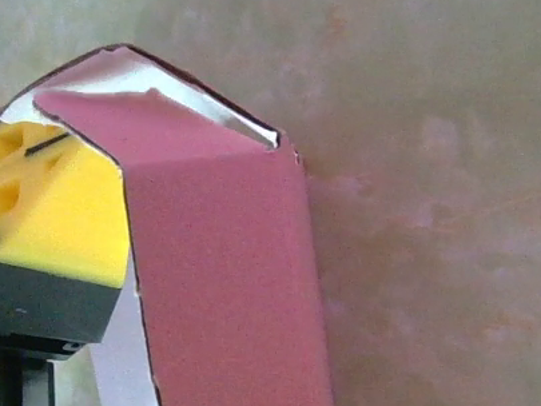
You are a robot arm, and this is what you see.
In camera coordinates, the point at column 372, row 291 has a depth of 19 centimetres.
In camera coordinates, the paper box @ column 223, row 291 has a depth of 7 centimetres.
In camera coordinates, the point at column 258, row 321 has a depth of 7 centimetres.
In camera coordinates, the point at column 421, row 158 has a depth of 18 centimetres.
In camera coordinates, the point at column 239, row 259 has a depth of 7 centimetres.
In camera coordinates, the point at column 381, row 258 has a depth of 19 centimetres.
